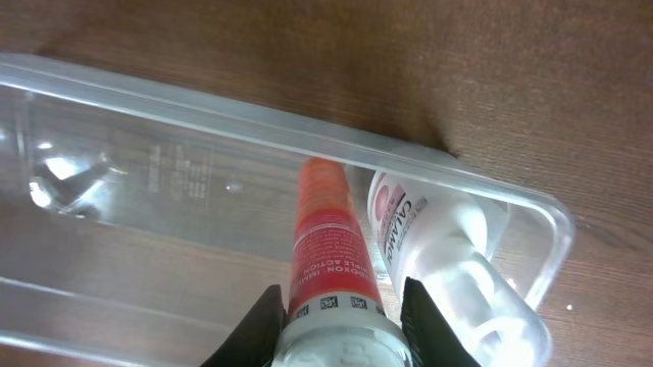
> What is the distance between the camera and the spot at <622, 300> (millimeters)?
265 mm.
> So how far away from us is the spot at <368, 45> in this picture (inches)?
8.0 in.
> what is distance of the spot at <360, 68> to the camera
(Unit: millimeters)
208 mm.
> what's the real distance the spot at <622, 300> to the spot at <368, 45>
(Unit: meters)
0.286 m.
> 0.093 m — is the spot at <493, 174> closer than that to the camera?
No.
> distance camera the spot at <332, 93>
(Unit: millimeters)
213 mm.
